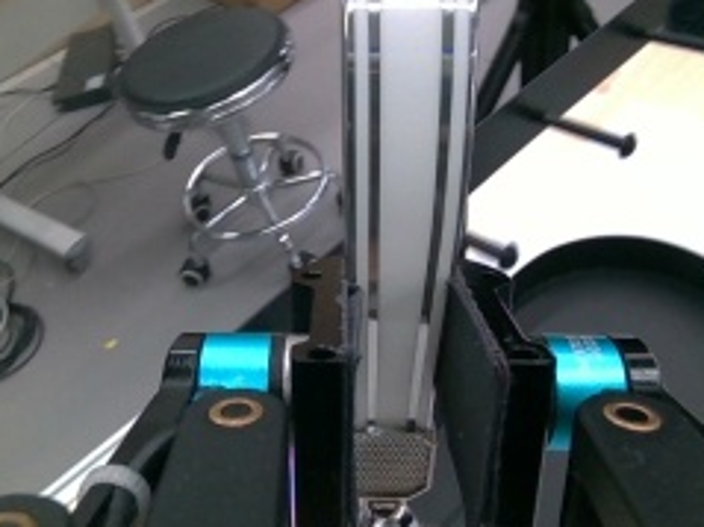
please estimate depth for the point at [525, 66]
1.4 metres

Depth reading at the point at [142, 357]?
1.2 metres

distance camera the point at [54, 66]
2.1 metres

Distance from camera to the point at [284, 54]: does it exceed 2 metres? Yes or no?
No

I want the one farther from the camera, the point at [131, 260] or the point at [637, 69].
The point at [131, 260]

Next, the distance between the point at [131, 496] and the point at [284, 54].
1.1 metres

